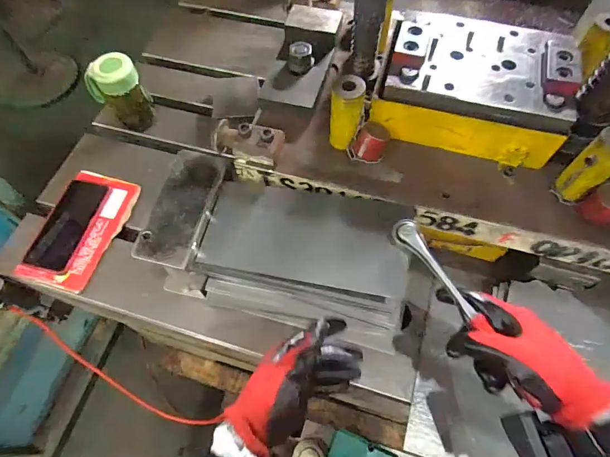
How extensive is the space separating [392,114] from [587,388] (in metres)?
0.360

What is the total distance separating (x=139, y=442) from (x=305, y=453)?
2.385 ft

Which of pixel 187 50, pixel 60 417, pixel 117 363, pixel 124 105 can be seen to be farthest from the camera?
pixel 117 363

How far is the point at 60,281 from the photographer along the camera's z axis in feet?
1.935

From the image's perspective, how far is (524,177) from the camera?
1.622ft

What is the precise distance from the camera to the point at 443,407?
509 millimetres

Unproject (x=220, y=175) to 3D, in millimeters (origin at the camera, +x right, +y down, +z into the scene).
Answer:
(-115, -73, 532)

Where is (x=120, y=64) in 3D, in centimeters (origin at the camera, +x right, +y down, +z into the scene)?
(-30.4, -26.9, 64.1)

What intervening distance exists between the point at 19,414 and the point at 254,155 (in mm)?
1162

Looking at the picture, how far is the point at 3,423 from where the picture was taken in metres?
1.071

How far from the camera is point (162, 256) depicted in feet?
1.554

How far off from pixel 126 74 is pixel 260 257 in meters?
0.395

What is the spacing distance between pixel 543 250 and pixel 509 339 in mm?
209

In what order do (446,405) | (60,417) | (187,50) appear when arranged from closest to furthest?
(446,405)
(187,50)
(60,417)

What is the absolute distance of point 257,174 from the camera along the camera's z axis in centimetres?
54.4

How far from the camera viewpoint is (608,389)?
337mm

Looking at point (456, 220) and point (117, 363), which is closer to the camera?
point (456, 220)

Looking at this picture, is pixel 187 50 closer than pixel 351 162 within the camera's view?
No

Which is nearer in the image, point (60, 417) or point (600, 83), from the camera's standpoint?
point (600, 83)

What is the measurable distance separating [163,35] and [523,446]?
945 mm

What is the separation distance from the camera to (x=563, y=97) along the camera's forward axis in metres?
0.455

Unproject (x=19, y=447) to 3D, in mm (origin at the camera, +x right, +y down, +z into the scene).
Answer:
(-858, 659, 1171)

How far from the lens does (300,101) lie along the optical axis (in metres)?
0.548
